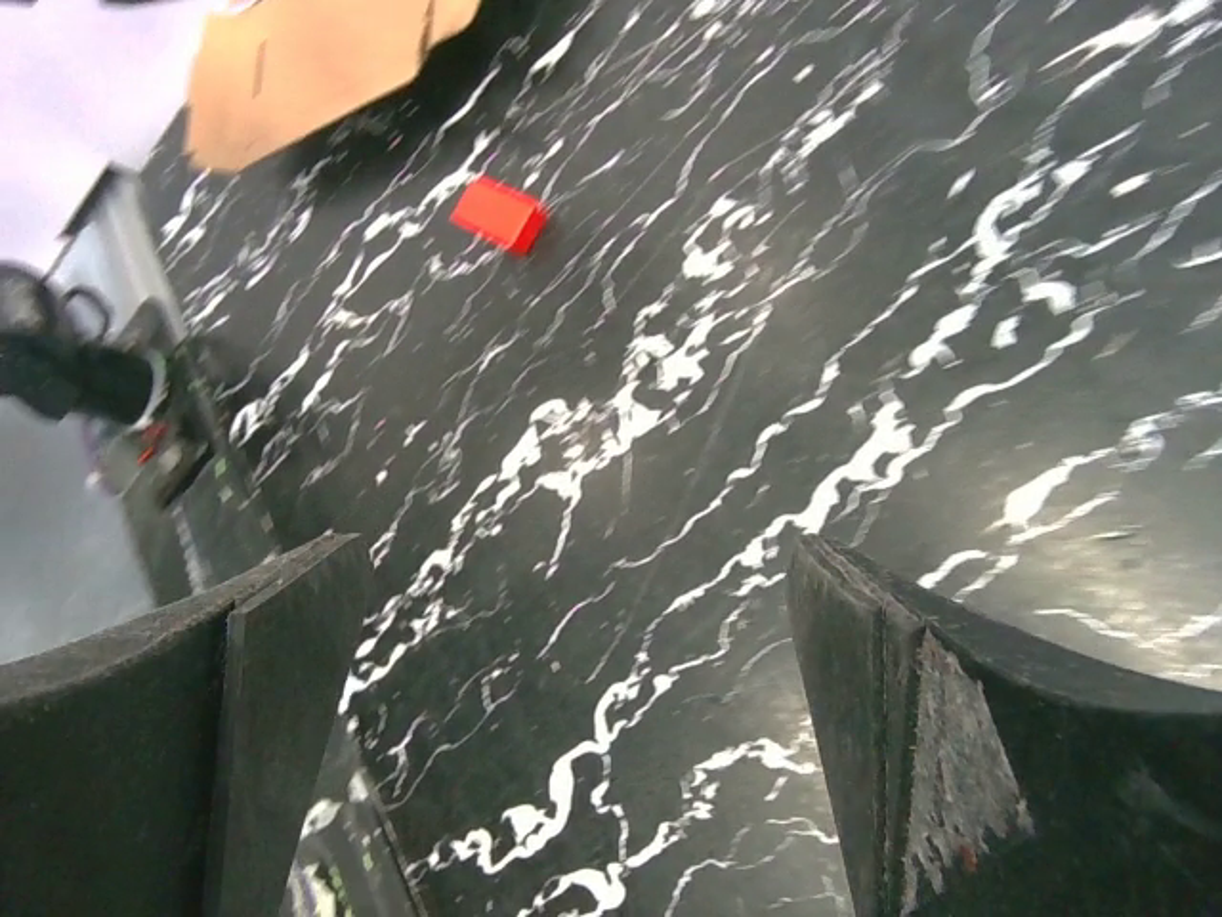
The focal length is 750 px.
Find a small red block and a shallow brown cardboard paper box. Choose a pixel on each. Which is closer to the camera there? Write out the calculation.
Small red block: at (493, 211), depth ≈ 43.0 cm
Shallow brown cardboard paper box: at (287, 67), depth ≈ 54.3 cm
Compare the depths: 43.0 < 54.3
Answer: small red block
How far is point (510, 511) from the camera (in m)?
0.394
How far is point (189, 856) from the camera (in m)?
0.091
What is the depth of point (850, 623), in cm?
11.2
